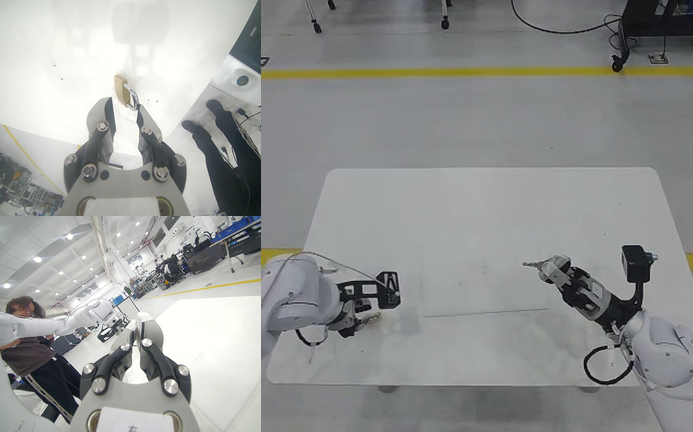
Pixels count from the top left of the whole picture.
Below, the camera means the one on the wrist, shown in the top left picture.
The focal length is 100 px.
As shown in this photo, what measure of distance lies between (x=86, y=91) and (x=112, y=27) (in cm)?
11.0

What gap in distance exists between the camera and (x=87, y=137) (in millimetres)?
273

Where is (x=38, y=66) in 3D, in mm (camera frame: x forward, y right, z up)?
(159, -152, 71)

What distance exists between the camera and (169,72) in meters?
0.152

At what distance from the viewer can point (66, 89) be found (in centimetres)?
18.3

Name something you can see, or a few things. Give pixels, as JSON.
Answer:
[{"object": "silver shackle", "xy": [134, 98]}, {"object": "small brass padlock", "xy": [120, 92]}]

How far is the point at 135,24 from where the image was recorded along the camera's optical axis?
0.390 ft

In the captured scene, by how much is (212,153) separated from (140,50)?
96.6 cm

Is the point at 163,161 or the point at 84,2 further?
the point at 84,2

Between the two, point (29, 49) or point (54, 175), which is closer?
point (29, 49)

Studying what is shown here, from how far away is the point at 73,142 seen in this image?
0.970ft

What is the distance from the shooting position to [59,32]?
128mm

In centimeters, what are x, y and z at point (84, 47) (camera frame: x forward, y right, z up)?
(13.8, -6.2, 8.7)

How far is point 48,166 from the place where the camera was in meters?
2.553

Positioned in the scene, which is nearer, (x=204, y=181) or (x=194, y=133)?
(x=194, y=133)

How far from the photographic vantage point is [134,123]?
22.5 centimetres

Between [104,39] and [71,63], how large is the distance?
68 mm
